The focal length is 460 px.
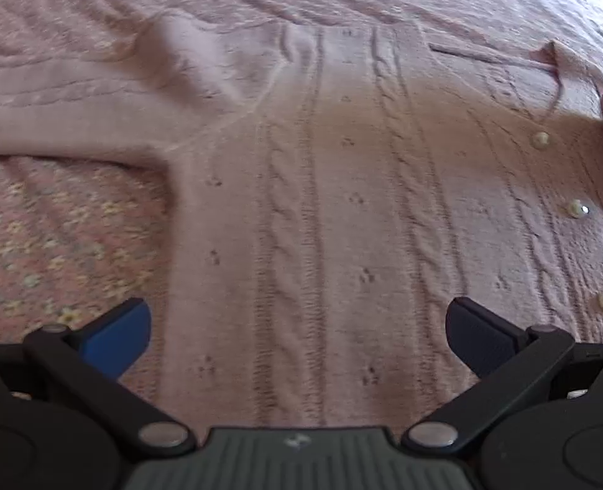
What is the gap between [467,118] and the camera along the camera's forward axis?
30.6cm

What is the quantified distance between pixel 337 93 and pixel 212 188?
13.0 centimetres

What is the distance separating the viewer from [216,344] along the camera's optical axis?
0.614ft

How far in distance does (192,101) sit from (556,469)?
0.948 feet

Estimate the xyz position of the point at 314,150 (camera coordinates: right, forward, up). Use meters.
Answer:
(0.008, 0.269, 0.056)

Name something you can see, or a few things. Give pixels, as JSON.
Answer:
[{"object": "pale pink cable-knit cardigan", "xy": [354, 191]}]

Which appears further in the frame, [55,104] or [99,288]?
[55,104]

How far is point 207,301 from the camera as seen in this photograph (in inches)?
7.79

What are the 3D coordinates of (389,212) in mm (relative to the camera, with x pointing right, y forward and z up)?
(47, 241, 17)

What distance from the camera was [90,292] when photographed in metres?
0.198

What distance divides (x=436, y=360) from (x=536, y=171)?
16.1cm

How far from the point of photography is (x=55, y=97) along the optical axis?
30.1cm

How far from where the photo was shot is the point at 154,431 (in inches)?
2.49

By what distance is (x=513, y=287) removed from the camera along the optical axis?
216mm

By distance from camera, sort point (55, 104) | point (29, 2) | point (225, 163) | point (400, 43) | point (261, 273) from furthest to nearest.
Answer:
point (29, 2)
point (400, 43)
point (55, 104)
point (225, 163)
point (261, 273)

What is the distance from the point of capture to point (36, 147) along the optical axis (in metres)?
0.259

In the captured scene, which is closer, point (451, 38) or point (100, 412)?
point (100, 412)

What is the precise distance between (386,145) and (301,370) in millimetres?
157
